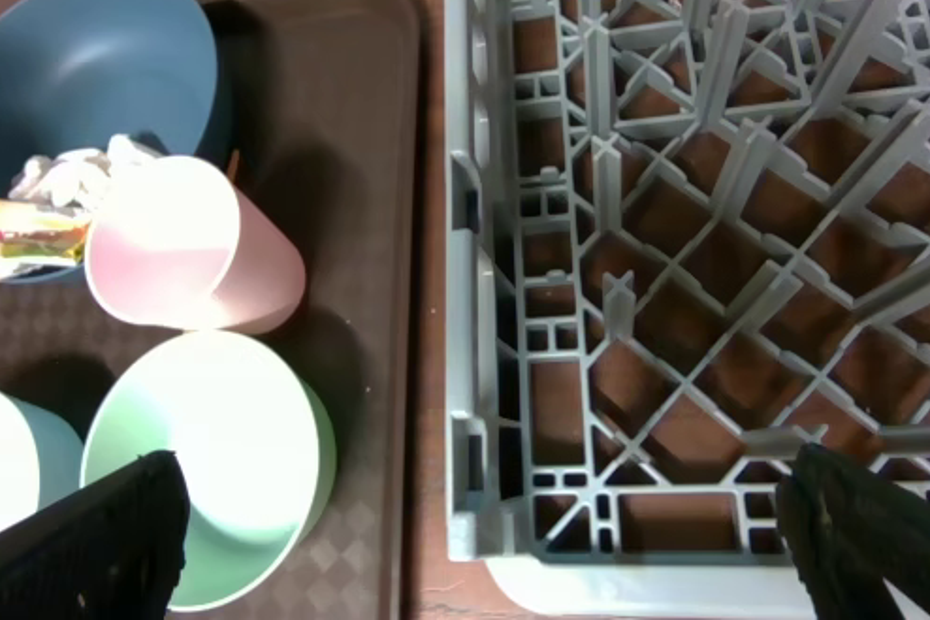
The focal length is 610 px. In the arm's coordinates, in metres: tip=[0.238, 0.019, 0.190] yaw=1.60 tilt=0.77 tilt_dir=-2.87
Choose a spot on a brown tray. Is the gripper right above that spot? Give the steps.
Brown tray: at (21, 338)
Going straight down, the gripper lands at: (569, 486)
Offset right in the image ≈ -0.329 m
Offset up in the image ≈ 0.081 m
Image right, in the arm's axes = (cos(yaw), sin(yaw)) = (cos(1.60), sin(1.60)) = (-0.029, 1.000)
Image up, in the arm's axes = (-sin(yaw), cos(yaw)) = (-1.000, -0.029)
Move = offset right × image right + offset up × image up = -0.329 × (-0.029, 1.000) + 0.081 × (-1.000, -0.029) = (-0.071, -0.331) m
New position = tip + move = (0.238, 0.019) + (-0.071, -0.331) = (0.167, -0.312) m
Length of the move = √((-0.071)² + (-0.331)²) = 0.339 m
Lined up (within 0.02 m)? 0.339 ≥ 0.02, so no
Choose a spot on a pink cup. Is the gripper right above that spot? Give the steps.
Pink cup: at (192, 262)
Going straight down, the gripper lands at: (569, 486)
Offset right in the image ≈ -0.175 m
Offset up in the image ≈ 0.102 m
Image right, in the arm's axes = (cos(yaw), sin(yaw)) = (cos(1.60), sin(1.60)) = (-0.029, 1.000)
Image up, in the arm's axes = (-sin(yaw), cos(yaw)) = (-1.000, -0.029)
Move = offset right × image right + offset up × image up = -0.175 × (-0.029, 1.000) + 0.102 × (-1.000, -0.029) = (-0.097, -0.178) m
New position = tip + move = (0.238, 0.019) + (-0.097, -0.178) = (0.141, -0.159) m
Length of the move = √((-0.097)² + (-0.178)²) = 0.203 m
Lined up (within 0.02 m)? 0.203 ≥ 0.02, so no
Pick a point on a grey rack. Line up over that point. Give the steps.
Grey rack: at (842, 274)
Going straight down, the gripper lands at: (569, 486)
Offset right in the image ≈ 0.127 m
Offset up in the image ≈ 0.092 m
Image right, in the arm's axes = (cos(yaw), sin(yaw)) = (cos(1.60), sin(1.60)) = (-0.029, 1.000)
Image up, in the arm's axes = (-sin(yaw), cos(yaw)) = (-1.000, -0.029)
Move = offset right × image right + offset up × image up = 0.127 × (-0.029, 1.000) + 0.092 × (-1.000, -0.029) = (-0.096, 0.124) m
New position = tip + move = (0.238, 0.019) + (-0.096, 0.124) = (0.142, 0.143) m
Length of the move = √((-0.096)² + 0.124²) = 0.157 m
Lined up to begin with (within 0.02 m)? 0.157 ≥ 0.02, so no
